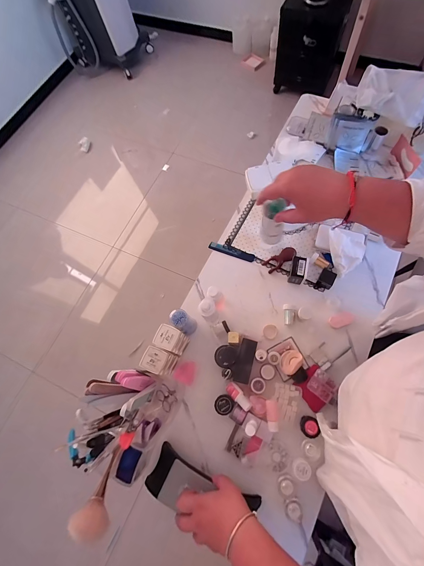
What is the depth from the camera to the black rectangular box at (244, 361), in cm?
59.6
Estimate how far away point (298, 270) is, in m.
0.62
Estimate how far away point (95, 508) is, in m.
0.42
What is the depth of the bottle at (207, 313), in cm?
56.9
